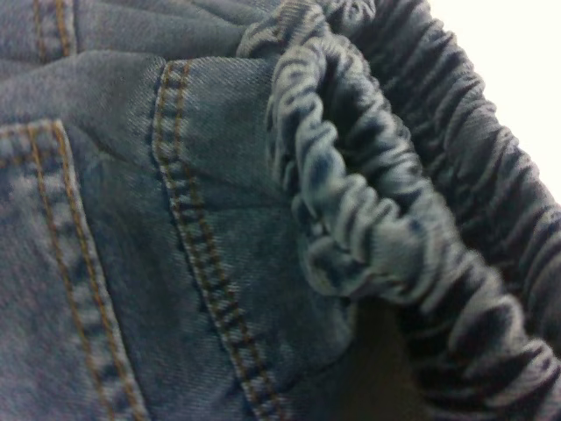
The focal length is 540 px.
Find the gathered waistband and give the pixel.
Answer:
(368, 218)

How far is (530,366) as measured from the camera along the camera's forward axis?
0.09 m
